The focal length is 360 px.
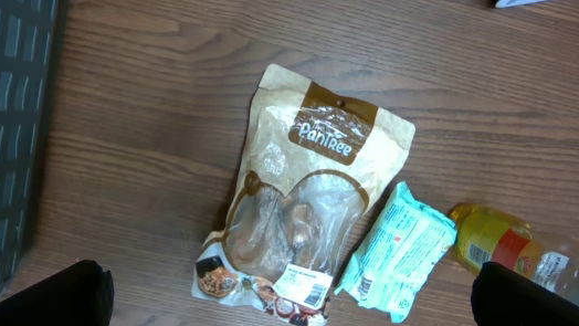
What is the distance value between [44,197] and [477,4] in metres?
0.46

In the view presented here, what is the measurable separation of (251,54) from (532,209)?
33.2cm

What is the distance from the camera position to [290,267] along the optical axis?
0.32m

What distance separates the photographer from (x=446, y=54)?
0.35 meters

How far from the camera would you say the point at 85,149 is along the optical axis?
1.085 ft

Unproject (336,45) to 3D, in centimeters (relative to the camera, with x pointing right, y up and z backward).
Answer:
(4.5, 11.2, -34.1)

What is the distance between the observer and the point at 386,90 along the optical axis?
0.35 metres

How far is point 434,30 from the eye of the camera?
349mm

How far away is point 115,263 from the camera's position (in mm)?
348

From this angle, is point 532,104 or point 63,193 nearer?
point 63,193

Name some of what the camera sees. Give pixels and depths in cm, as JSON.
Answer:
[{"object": "teal packet", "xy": [398, 253], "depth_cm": 34.5}, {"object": "PanTree snack bag", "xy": [305, 195], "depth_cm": 33.5}, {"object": "yellow bottle", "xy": [505, 245], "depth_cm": 29.6}]

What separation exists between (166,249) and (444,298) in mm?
294

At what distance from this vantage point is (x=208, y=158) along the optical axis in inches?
13.49

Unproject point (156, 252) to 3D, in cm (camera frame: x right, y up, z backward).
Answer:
(-13.1, -8.8, -35.0)

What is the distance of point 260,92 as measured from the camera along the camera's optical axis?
330mm

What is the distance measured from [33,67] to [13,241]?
0.466ft

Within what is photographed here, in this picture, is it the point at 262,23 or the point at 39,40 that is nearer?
the point at 39,40

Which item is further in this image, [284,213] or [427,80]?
[427,80]
